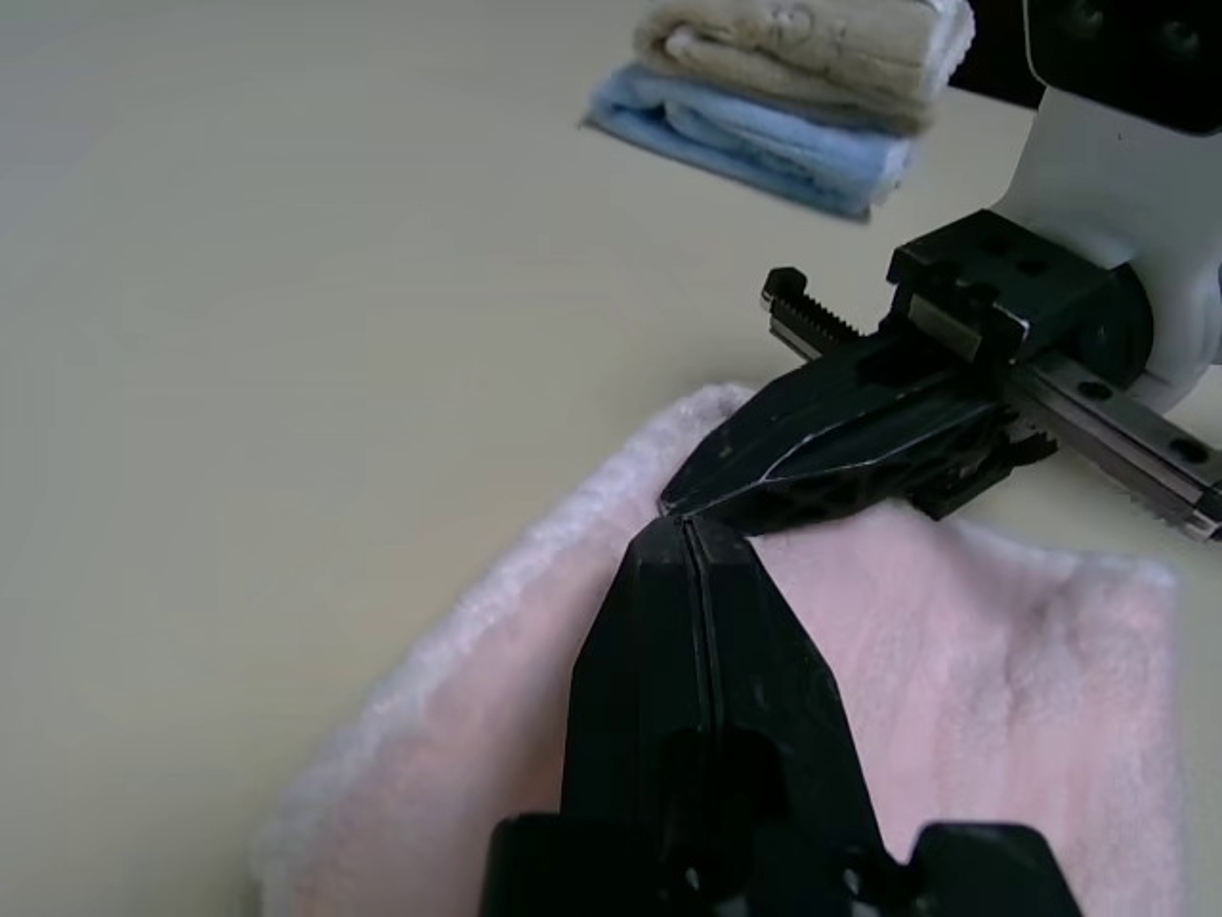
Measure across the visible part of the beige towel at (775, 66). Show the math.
Real size ~ 15.8 cm
Opposite edges: (648, 66), (957, 66)
Apparent size = 957 - 648 = 309 px
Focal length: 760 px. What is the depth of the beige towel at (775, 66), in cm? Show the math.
Distance from the camera = focal length * real size / apparent size = 760 * 15.8 / 309 = 38.9 cm
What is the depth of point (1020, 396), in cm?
16.9
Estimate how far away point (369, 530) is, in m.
0.21
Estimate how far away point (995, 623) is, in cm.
17.5
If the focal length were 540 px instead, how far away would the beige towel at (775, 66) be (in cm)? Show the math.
Distance from the camera = focal length * real size / apparent size = 540 * 15.8 / 309 = 27.6 cm
